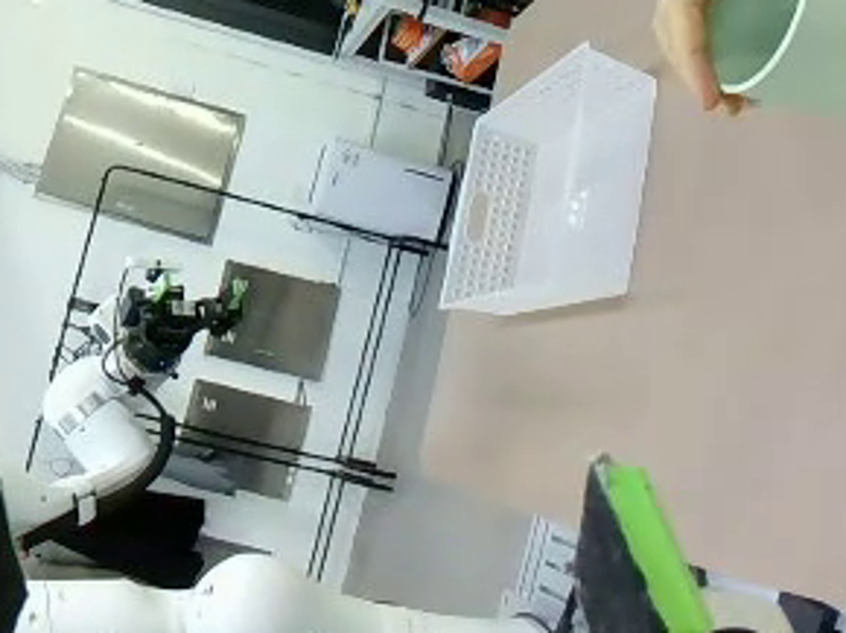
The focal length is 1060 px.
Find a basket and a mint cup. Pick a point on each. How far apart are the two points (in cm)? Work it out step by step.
Basket: pixel (546, 228), depth ≈ 102.9 cm
Mint cup: pixel (812, 36), depth ≈ 40.1 cm
Gap in the image plane ≈ 11.4 cm
Depth gap = 102.9 − 40.1 = 62.8 cm
Distance = √(gap in the image plane² + depth gap²) = √(11.4² + 62.8²) = 63.8 cm
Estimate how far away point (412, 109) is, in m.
4.413
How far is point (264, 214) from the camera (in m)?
4.290
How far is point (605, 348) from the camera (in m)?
0.847
